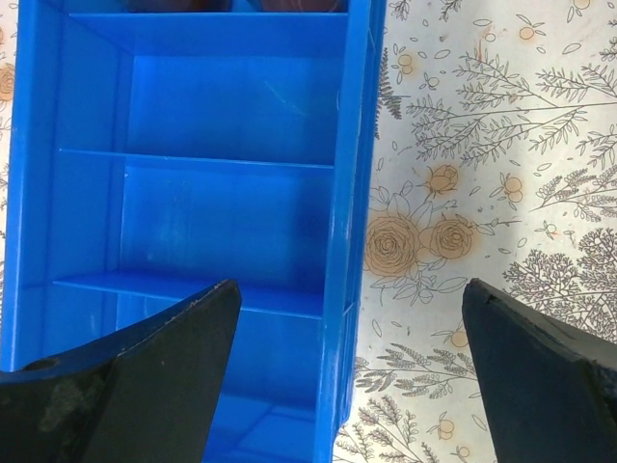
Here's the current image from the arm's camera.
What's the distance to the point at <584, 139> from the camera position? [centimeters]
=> 24.4 centimeters
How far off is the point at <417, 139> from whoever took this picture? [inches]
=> 10.7 inches
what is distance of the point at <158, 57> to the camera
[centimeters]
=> 31.8 centimeters
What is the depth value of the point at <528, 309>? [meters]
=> 0.104 meters
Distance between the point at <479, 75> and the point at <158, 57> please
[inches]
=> 9.0 inches
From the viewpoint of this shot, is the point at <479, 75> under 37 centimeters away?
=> yes
